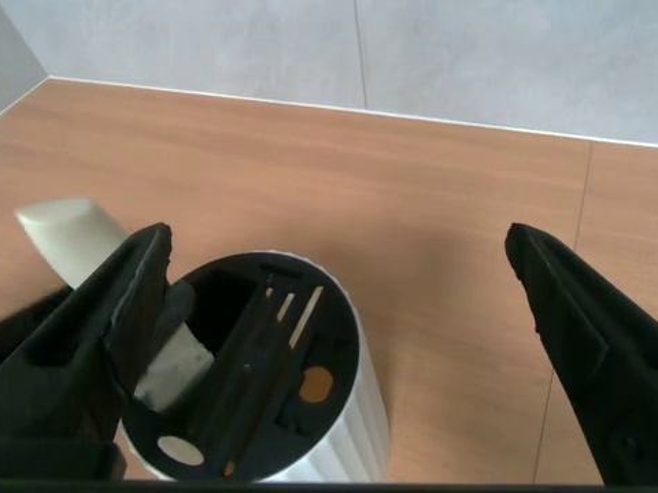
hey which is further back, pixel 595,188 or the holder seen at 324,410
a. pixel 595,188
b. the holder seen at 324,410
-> a. pixel 595,188
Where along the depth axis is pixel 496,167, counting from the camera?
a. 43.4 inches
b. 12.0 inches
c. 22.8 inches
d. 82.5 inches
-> c. 22.8 inches
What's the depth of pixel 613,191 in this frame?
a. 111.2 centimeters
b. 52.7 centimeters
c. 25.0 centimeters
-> b. 52.7 centimeters
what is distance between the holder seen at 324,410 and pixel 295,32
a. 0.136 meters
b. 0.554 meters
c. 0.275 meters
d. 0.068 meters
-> b. 0.554 meters
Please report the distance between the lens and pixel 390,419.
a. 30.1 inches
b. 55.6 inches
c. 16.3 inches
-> c. 16.3 inches
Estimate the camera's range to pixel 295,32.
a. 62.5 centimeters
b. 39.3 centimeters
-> a. 62.5 centimeters
